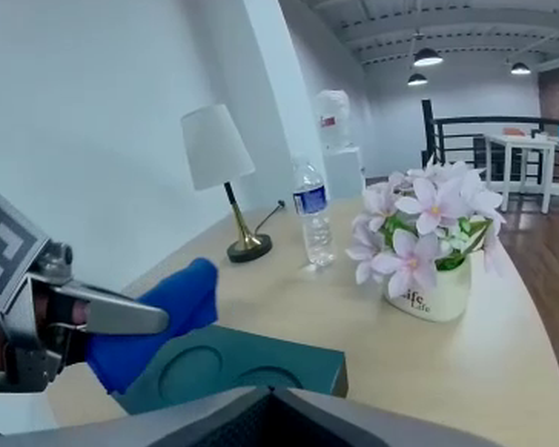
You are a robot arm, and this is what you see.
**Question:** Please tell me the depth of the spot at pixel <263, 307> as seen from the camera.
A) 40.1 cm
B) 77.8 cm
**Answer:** A

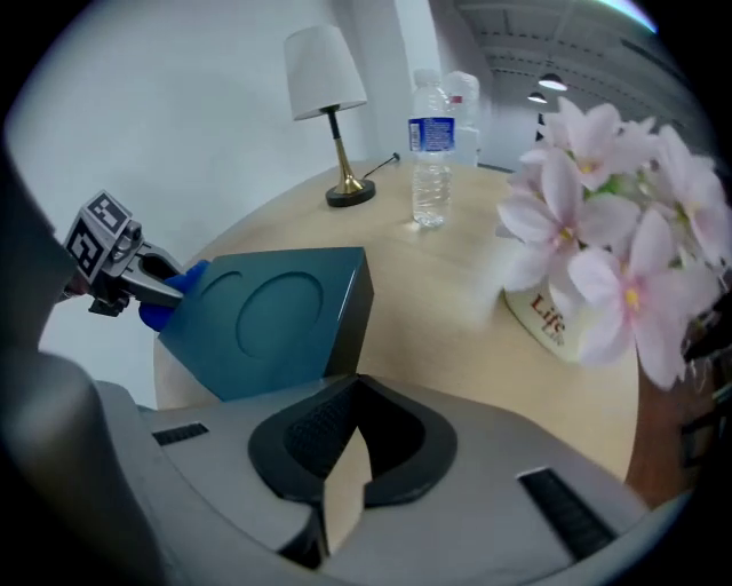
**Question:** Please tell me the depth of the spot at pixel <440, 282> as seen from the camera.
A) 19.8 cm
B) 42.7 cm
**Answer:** A

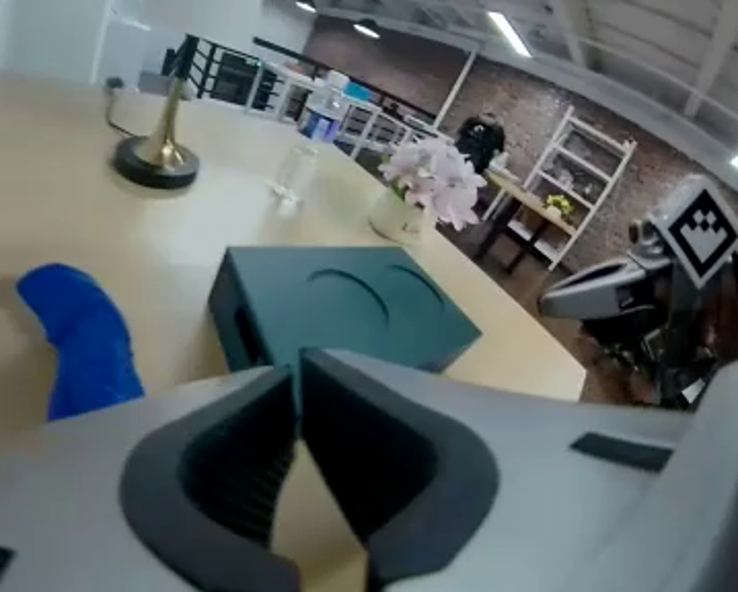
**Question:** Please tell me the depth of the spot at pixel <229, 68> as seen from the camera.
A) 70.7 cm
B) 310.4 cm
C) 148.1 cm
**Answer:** B

